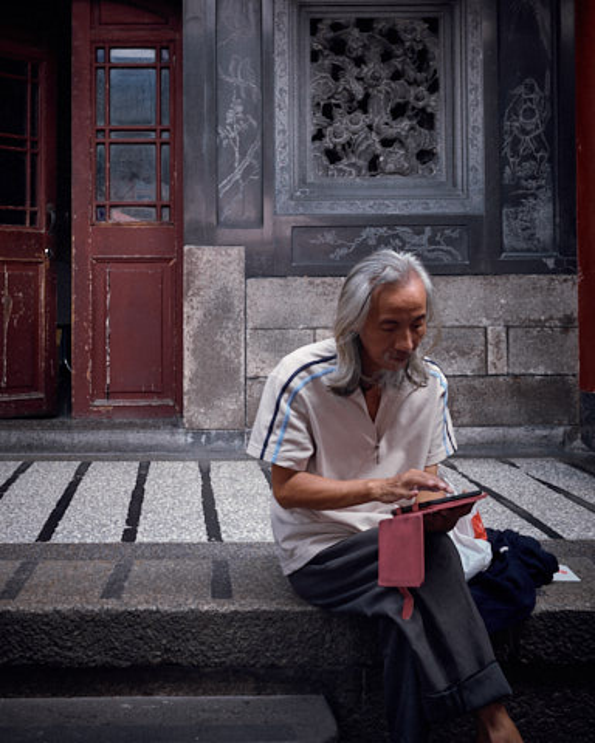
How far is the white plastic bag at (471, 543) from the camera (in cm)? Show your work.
Edges: (476, 506), (468, 581)
Physical size: about 22.6 cm
Size in pixels = sqrt((476 - 468)^2 + (581 - 506)^2) = 75 px
Focal length: about 800 px
Depth = focal length * physical size / size in pixels = 800 * 22.6 / 75 = 241.1 cm
